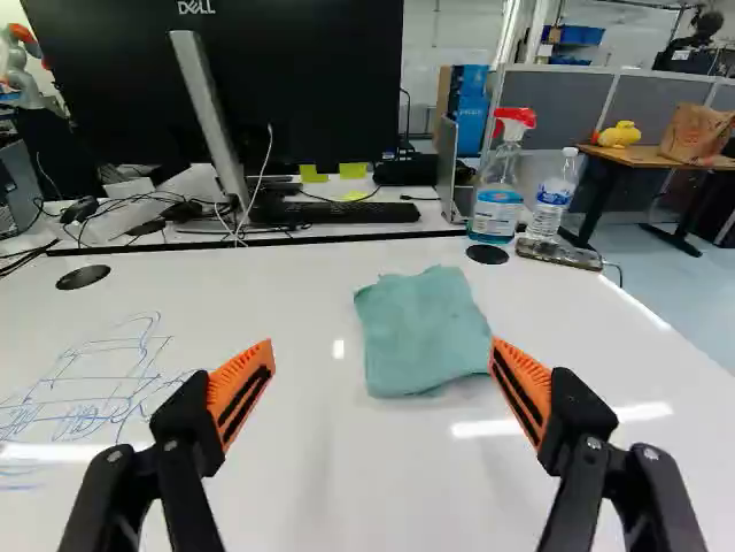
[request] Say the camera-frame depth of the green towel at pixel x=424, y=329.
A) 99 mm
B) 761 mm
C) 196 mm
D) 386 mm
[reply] D
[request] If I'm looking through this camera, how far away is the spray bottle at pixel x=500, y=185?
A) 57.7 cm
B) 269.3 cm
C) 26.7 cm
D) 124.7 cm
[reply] A
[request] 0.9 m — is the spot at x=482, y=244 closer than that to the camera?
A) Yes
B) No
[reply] A
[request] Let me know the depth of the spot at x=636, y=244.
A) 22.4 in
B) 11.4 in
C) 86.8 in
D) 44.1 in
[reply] C
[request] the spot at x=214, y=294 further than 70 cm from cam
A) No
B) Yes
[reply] A
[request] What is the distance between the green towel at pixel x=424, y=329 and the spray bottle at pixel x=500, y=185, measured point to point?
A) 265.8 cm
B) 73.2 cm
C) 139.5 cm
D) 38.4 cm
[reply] D
